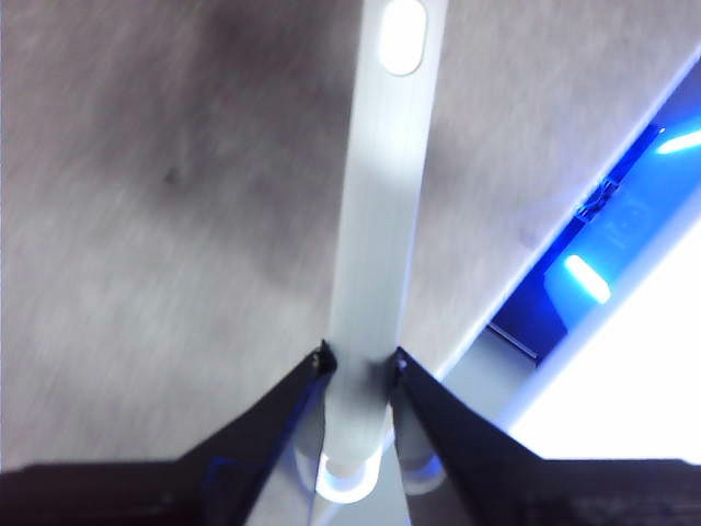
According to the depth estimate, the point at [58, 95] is 23 cm from the camera.
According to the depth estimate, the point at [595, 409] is 23 cm from the camera.
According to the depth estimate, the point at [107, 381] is 25 cm from the camera.
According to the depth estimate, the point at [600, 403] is 23 cm from the camera.
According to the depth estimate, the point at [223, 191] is 22 cm from the camera.
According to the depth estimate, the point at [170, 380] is 24 cm from the camera.
